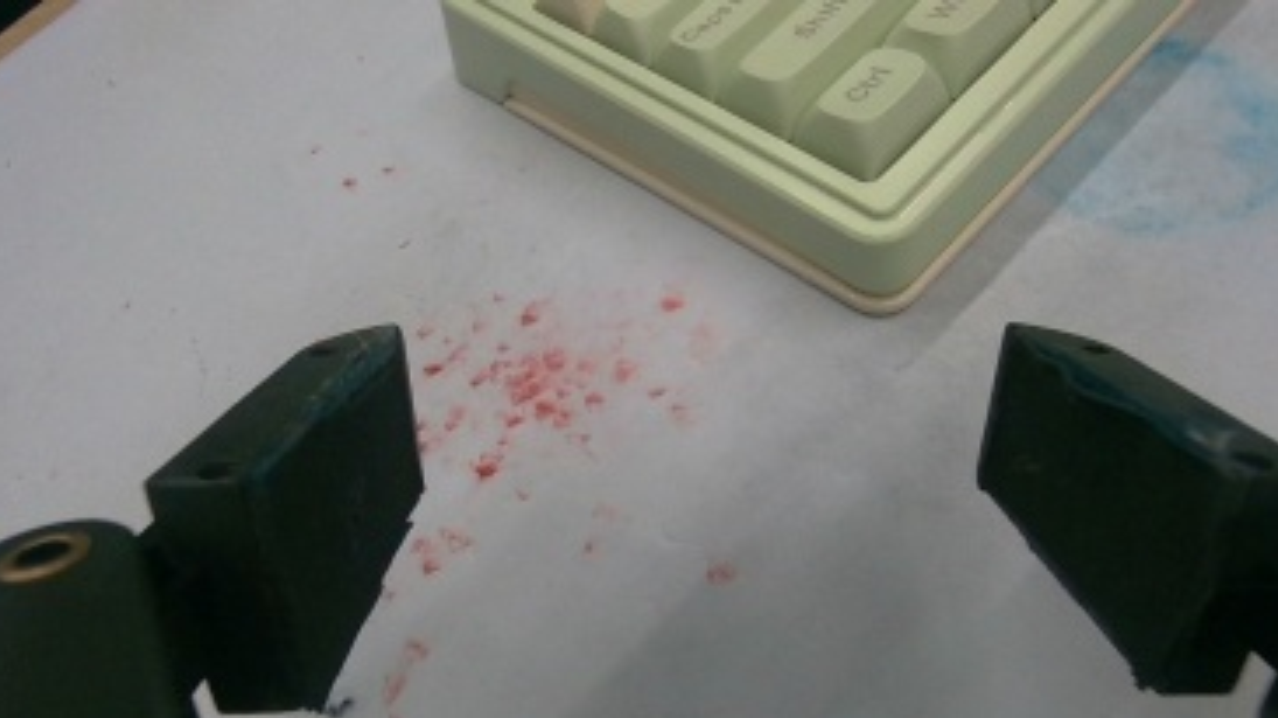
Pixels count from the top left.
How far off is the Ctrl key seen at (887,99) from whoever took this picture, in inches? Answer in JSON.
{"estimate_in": 5.0}

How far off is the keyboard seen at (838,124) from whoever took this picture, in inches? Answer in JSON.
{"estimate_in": 5.1}

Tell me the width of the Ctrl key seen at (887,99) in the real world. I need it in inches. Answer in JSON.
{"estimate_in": 0.6}

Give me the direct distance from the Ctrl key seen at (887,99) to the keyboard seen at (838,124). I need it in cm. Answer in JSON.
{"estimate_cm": 0.9}

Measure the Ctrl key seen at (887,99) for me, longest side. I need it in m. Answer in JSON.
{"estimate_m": 0.023}

